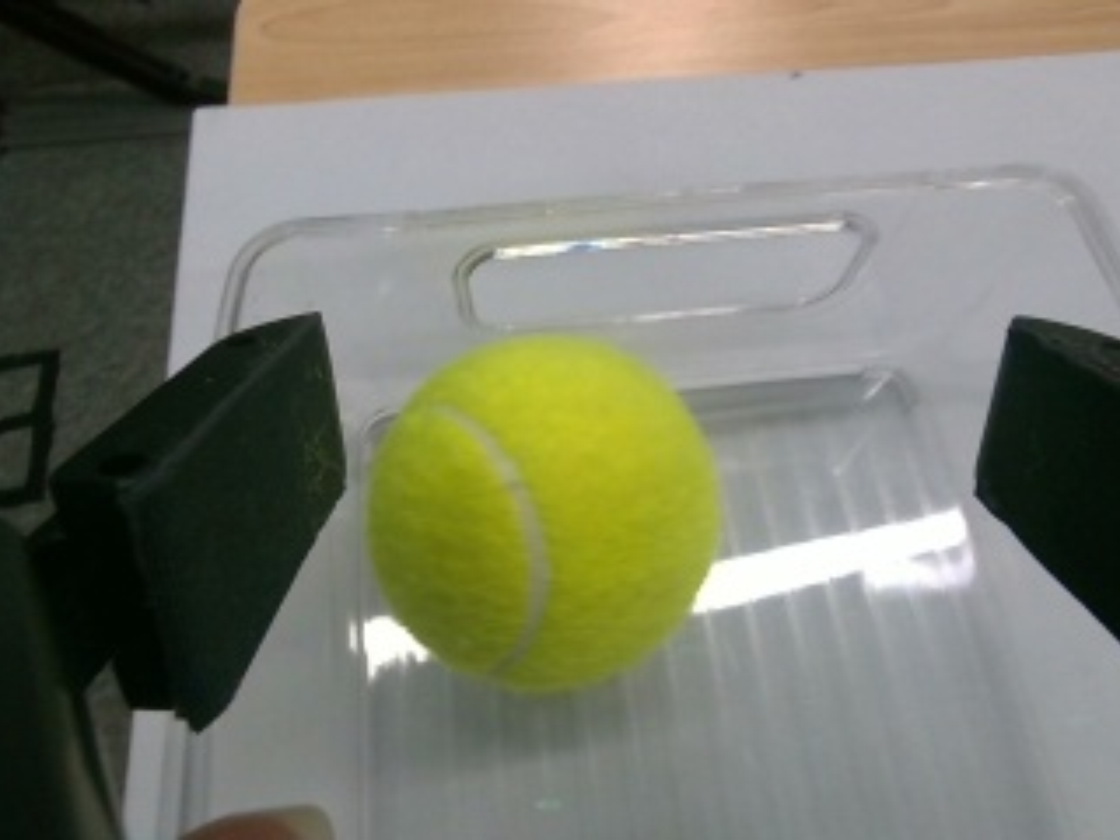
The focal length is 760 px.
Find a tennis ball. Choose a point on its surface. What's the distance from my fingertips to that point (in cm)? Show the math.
Where the fingertips would meet: pixel (645, 387), depth: about 10.8 cm
Tennis ball: pixel (544, 512), depth: about 12.1 cm
Ahead = object depth - fingertip depth = 12.1 - 10.8 = 1.3 cm
Right of the fingertips: about -1.5 cm
Down from the fingertips: about 1.9 cm
Straight-line distance = sqrt(ahead^2 + right^2 + down^2) = sqrt(1.3^2 + (-1.5)^2 + 1.9^2) = 2.7 cm
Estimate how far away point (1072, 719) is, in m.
0.17
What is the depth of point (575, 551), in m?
0.12
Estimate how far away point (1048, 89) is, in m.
0.27
